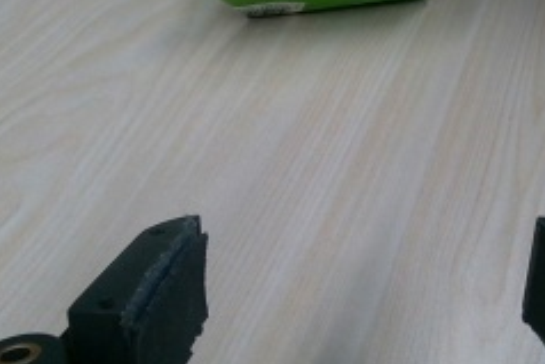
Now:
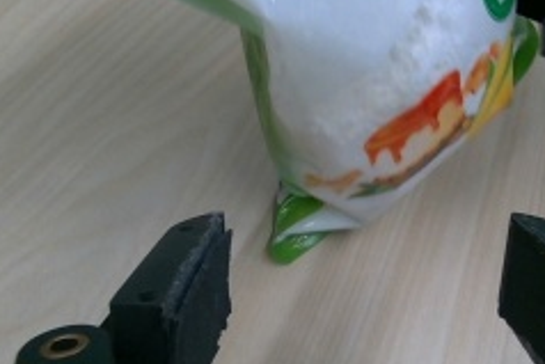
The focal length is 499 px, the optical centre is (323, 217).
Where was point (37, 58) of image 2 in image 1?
out of view
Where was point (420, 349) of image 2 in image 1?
[395, 176]
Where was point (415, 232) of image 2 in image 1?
[395, 82]
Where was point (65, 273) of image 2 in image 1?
[62, 110]
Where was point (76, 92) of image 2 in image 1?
out of view
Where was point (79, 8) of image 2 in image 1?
out of view
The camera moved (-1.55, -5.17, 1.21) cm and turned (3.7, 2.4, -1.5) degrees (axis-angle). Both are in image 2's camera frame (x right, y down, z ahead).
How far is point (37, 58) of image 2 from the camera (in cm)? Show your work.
Match in image 1: out of view, so can't triangulate
Depth by eye ≈ 23.3 cm
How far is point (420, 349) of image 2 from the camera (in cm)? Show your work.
Match in image 1: (395, 176)
Lens distortion: small
With the camera's turn undone = (395, 176) rotated by (-3.7, -2.4, 1.5) degrees = (374, 210)
Parallax in y = 210 - 349 = -139 px
Pixels from centre = 210 - 217 = -7 px
Depth = (focal length · move down - pixels from centre · move ahead) / parallax = (499 · (-5.17) - (-7) · 1.21) / (-139) = (-2579.83 - (-8.47)) / (-139) = -2571.36 / (-139) = 18.5 cm
